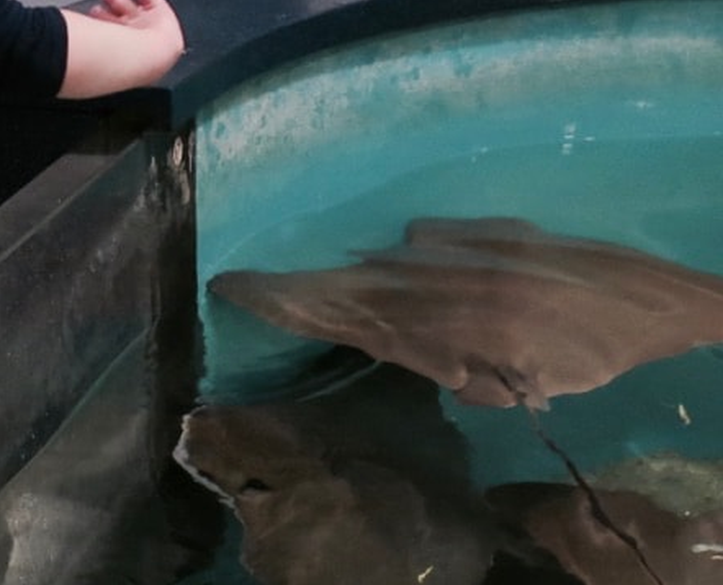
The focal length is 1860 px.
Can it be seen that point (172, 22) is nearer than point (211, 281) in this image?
Yes

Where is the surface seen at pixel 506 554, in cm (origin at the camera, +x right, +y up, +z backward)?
(15, -27, -191)

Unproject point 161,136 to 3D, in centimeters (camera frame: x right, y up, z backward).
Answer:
(-23, 18, -217)

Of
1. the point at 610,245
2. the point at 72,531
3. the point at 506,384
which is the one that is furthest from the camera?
the point at 610,245

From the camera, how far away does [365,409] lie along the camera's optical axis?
2198 mm

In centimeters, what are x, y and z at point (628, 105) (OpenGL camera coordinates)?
(47, 33, -323)

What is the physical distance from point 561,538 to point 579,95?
1411mm

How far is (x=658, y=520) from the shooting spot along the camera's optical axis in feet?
6.46

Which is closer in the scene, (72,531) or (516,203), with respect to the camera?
(72,531)

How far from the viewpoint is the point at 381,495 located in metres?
2.03

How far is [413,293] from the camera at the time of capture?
2.47 metres

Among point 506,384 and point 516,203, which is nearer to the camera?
point 506,384

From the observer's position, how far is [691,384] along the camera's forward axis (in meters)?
2.29

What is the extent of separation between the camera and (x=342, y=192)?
2.90m

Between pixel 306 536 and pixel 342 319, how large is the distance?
49cm

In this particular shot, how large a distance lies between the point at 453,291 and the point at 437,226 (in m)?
0.31

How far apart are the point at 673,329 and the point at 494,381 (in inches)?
11.8

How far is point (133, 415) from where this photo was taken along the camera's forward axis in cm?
210

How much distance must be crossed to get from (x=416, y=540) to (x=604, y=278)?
2.28ft

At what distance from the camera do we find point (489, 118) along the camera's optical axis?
3112 mm

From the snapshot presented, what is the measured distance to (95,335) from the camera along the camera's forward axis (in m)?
1.99

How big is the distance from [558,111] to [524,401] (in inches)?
43.0

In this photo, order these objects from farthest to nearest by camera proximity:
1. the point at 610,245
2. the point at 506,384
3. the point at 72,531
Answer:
the point at 610,245
the point at 506,384
the point at 72,531
